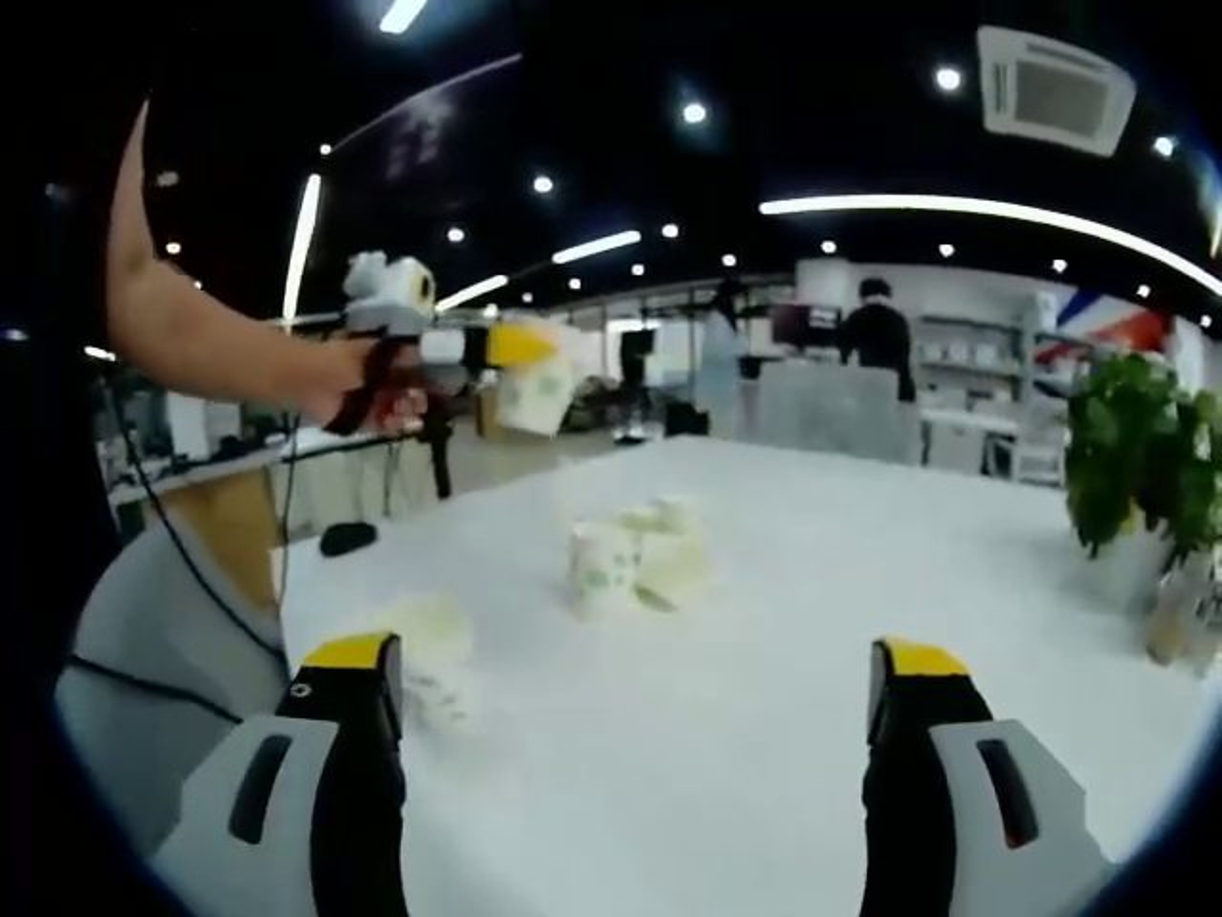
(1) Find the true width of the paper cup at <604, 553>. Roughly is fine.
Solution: Roughly 6 cm.
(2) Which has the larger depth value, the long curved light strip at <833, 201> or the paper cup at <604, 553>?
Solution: The long curved light strip.
